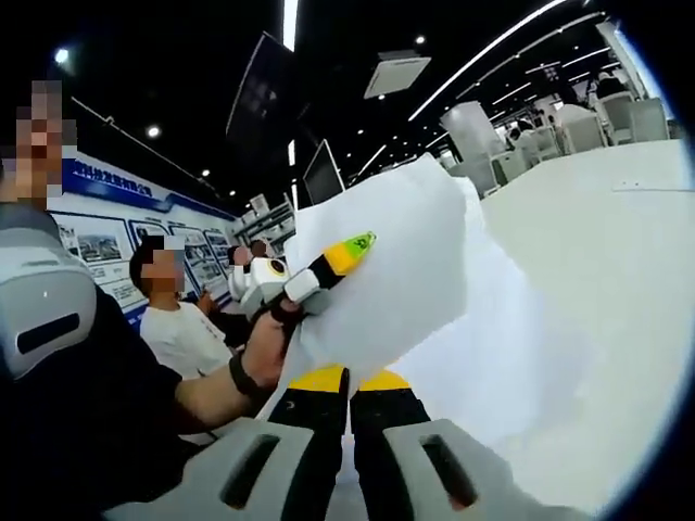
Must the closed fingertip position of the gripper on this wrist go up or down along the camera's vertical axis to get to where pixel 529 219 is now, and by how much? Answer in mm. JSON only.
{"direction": "up", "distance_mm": 133}

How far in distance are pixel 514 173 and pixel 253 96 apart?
3.409m

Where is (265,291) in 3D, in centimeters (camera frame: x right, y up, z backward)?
(-9.6, -3.2, -25.4)

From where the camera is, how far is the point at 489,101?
14.066 ft

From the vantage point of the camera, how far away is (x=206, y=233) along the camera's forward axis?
124.72 inches

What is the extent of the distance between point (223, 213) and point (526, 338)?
534.2cm

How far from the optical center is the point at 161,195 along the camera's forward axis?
2.065 meters

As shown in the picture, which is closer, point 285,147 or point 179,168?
point 285,147

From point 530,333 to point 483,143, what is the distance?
21.907 feet

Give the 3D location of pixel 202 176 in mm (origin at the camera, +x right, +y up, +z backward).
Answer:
(-2541, 1531, -3194)

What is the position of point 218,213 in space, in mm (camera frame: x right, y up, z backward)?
(-2736, 1074, -4212)

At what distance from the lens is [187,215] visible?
2.674 meters

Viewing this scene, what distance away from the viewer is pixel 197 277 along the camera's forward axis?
2.272 m

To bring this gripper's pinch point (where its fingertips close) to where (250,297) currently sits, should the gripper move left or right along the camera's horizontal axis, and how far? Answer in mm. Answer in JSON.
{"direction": "left", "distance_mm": 130}

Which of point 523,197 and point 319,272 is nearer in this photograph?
point 319,272

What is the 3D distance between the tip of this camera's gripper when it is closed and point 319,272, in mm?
109

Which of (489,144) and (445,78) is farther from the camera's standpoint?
(489,144)

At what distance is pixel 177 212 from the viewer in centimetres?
239.7

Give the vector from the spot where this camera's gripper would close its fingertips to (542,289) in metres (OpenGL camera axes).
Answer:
(0.172, 0.031, -0.029)

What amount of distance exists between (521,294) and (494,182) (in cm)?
218.3

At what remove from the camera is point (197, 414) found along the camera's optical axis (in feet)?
0.756

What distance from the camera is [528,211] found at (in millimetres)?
336

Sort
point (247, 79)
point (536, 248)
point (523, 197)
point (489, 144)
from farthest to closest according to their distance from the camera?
point (489, 144)
point (247, 79)
point (523, 197)
point (536, 248)

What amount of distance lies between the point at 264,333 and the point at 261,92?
82.8cm

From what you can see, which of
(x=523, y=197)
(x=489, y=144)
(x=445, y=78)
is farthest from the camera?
(x=489, y=144)

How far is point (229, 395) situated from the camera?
239mm

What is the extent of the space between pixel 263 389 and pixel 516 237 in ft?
1.351
